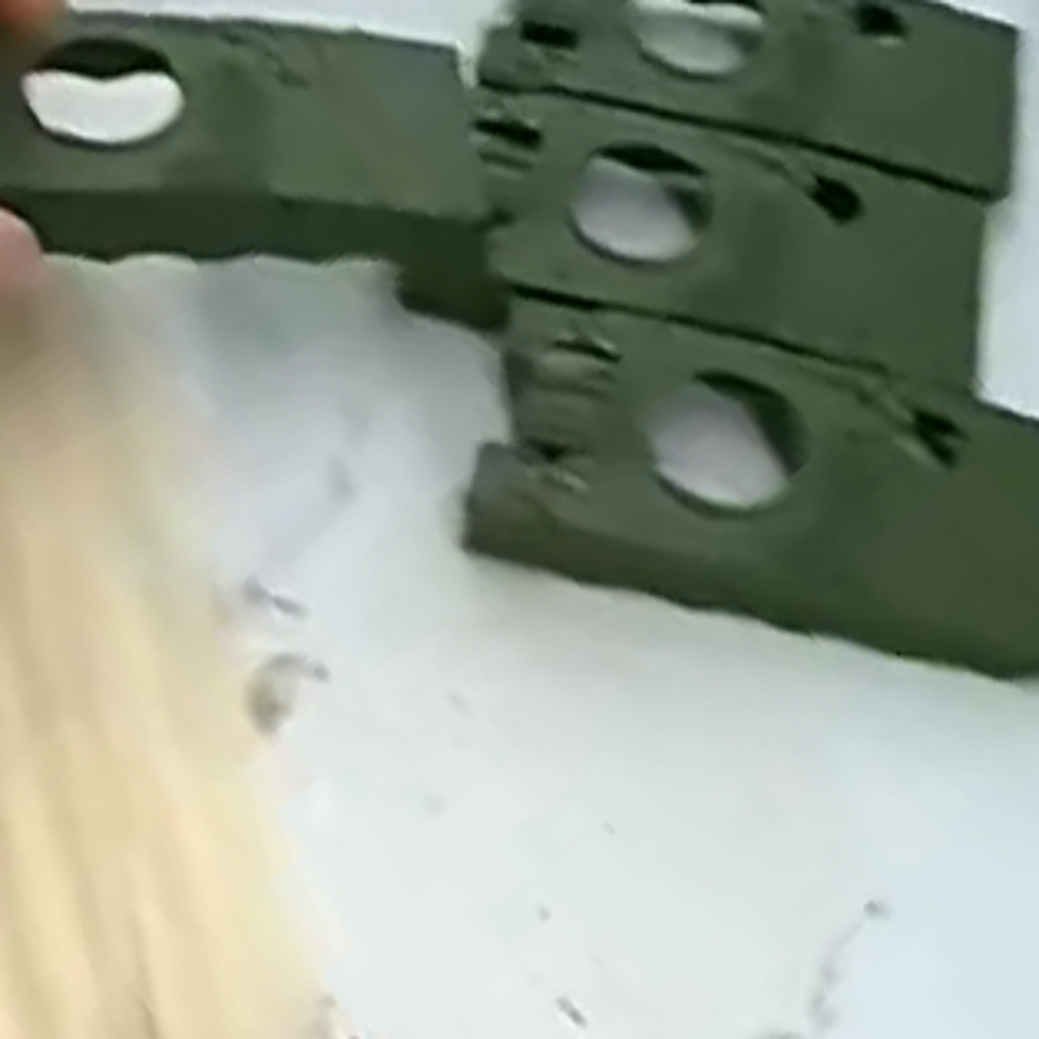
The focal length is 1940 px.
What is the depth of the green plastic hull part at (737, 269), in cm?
35.8
